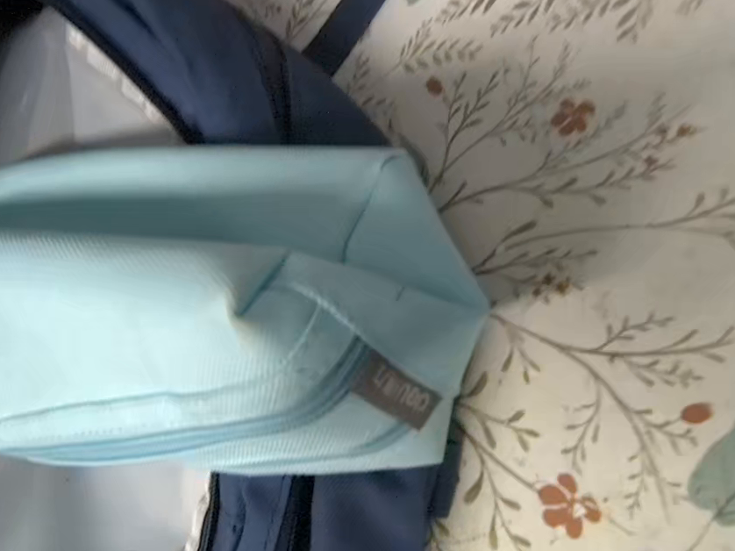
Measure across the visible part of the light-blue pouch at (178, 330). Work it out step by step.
True size ≈ 8.2 cm
Edges: (178, 147), (178, 461)
Size in pixels = 461 - 147 = 314 px
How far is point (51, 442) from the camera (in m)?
0.162
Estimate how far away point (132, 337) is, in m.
0.143
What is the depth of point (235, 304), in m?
0.129
